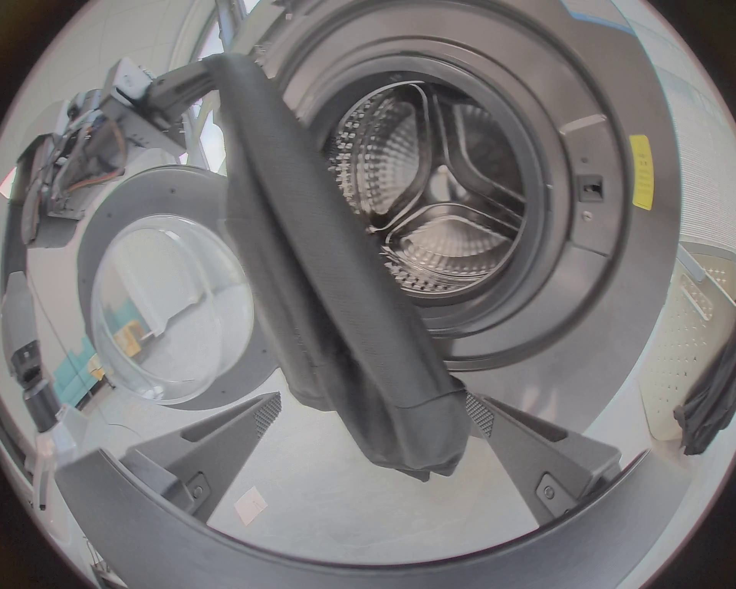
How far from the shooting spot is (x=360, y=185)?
1.724ft

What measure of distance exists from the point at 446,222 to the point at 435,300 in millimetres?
248

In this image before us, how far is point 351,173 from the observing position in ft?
1.631

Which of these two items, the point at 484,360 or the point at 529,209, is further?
the point at 484,360

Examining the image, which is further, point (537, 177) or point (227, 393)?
point (227, 393)

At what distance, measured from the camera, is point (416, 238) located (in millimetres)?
524

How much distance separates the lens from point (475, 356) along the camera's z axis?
0.240 m

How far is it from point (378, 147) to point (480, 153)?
26.6 cm

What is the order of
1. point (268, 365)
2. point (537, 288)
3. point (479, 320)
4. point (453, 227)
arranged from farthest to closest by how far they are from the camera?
point (453, 227)
point (268, 365)
point (479, 320)
point (537, 288)

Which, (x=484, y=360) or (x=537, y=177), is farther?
(x=484, y=360)

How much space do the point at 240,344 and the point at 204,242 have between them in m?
0.182

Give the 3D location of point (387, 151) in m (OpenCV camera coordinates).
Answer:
(0.049, -0.379, 0.460)

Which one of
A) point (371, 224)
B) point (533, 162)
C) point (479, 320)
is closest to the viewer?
point (533, 162)

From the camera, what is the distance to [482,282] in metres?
0.242

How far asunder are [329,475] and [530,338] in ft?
1.588

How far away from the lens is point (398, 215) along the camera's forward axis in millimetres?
517

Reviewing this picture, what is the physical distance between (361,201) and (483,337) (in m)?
0.487

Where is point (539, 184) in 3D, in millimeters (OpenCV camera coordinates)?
(133, -85, 112)

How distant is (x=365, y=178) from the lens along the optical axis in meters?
0.515

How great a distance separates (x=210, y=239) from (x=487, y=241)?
0.546 metres

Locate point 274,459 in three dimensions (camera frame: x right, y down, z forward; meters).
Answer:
(-0.253, 0.446, 0.405)

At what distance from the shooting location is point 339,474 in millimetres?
349

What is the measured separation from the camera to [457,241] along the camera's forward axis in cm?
45.1
